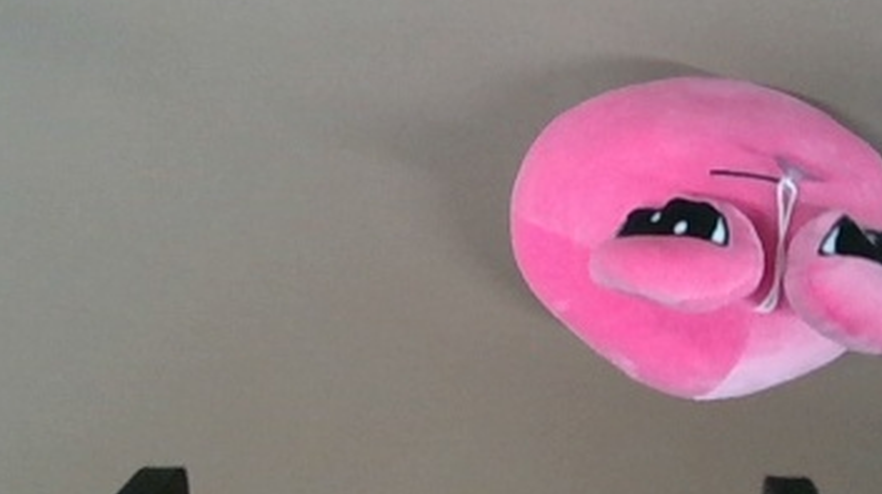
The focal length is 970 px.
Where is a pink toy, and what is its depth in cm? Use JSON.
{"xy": [710, 228], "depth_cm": 35.3}
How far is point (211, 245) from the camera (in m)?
0.565
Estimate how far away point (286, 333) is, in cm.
57.2
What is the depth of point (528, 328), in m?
0.552
